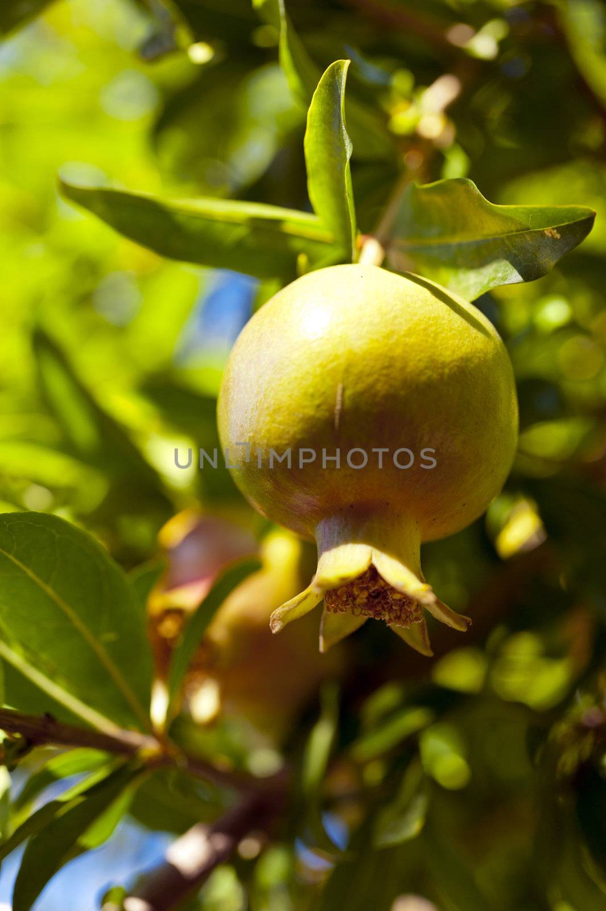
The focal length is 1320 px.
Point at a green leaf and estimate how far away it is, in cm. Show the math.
Position in the image: (210, 230)
Opposite edges: (63, 191), (333, 251)
Size in pixels = sqrt((333 - 63)^2 + (251 - 191)^2) = 277 px
Real size ≈ 7.0 cm
Depth = focal length * real size / size in pixels = 1320 * 7.0 / 277 = 33.4 cm
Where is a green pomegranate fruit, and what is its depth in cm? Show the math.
Position in the image: (369, 436)
Opposite edges: (361, 267), (376, 617)
Size in pixels = sqrt((376 - 361)^2 + (617 - 267)^2) = 350 px
Real size ≈ 7.3 cm
Depth = focal length * real size / size in pixels = 1320 * 7.3 / 350 = 27.5 cm
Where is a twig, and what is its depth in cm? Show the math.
Position in the image: (383, 226)
Opposite edges: (367, 265), (408, 169)
Size in pixels = sqrt((408 - 367)^2 + (265 - 169)^2) = 104 px
Real size ≈ 2.6 cm
Depth = focal length * real size / size in pixels = 1320 * 2.6 / 104 = 33.0 cm
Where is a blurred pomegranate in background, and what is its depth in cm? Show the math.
Position in the image: (238, 625)
Opposite edges: (190, 510), (283, 734)
Size in pixels = sqrt((283 - 190)^2 + (734 - 510)^2) = 243 px
Real size ≈ 7.4 cm
Depth = focal length * real size / size in pixels = 1320 * 7.4 / 243 = 40.2 cm
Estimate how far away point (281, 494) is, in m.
0.282
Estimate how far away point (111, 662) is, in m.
0.345
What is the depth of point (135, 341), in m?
0.529
